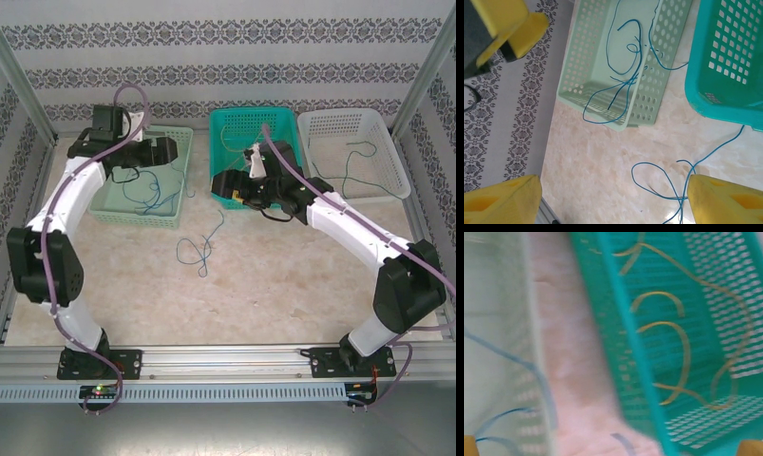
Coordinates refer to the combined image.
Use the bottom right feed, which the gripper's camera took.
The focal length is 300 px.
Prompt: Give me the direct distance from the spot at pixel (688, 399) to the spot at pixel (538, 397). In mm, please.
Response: roughly 235mm

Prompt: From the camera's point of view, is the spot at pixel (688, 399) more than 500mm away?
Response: no

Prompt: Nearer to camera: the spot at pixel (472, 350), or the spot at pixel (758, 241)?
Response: the spot at pixel (472, 350)

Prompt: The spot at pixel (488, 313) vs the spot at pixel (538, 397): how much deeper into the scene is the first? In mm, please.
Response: roughly 68mm

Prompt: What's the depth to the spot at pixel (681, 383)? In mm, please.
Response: roughly 406mm

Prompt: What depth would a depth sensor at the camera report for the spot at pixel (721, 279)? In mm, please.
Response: roughly 445mm

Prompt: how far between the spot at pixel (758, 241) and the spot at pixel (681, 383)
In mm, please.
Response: roughly 218mm

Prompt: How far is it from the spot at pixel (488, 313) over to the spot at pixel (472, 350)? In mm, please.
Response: roughly 41mm

